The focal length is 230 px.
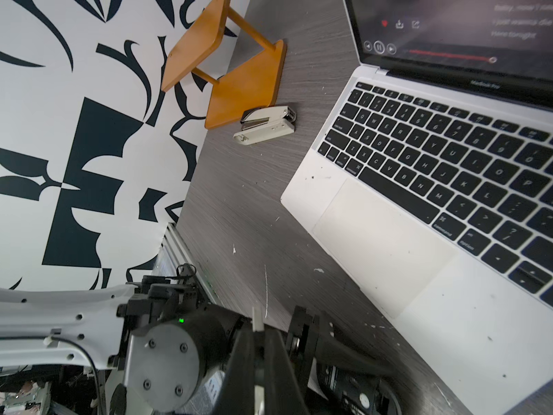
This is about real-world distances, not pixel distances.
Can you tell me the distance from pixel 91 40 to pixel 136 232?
468 mm

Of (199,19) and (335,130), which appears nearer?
(335,130)

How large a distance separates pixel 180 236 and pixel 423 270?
1.999 ft

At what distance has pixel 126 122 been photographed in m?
0.60

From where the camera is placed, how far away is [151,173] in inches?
26.48

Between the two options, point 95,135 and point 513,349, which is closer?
point 513,349

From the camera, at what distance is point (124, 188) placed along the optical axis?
0.64 metres

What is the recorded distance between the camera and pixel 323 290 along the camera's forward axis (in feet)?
1.01

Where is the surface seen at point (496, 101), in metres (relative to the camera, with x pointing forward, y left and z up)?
(0.222, -0.197, 0.089)

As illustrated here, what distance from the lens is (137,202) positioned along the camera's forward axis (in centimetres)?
67.3

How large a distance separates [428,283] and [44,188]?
78.2 centimetres

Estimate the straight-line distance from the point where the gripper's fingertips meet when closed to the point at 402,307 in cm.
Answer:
19.9

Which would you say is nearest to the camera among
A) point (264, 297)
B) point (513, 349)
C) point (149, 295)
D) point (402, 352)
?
point (513, 349)

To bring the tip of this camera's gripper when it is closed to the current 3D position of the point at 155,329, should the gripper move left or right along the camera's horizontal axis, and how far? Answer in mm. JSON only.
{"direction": "left", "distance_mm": 94}

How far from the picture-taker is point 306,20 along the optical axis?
452 millimetres

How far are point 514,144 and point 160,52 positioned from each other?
72.2 cm

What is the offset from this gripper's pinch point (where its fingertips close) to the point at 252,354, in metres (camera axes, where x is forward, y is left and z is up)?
(-0.017, 0.003, 0.005)

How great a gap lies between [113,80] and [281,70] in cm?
42.5

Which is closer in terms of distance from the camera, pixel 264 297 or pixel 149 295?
pixel 149 295

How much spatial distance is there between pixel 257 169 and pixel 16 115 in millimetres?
536

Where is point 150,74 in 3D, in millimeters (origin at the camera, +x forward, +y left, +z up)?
(601, 336, 330)

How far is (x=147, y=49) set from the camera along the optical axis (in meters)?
0.58

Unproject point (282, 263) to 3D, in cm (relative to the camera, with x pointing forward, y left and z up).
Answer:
(36.9, -0.7, -8.3)

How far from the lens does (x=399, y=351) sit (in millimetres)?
237

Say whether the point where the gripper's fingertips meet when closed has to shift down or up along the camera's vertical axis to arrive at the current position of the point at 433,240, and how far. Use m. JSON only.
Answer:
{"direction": "up", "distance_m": 0.021}

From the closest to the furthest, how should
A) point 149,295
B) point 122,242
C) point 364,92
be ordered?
point 149,295
point 364,92
point 122,242

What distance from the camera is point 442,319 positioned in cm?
21.6
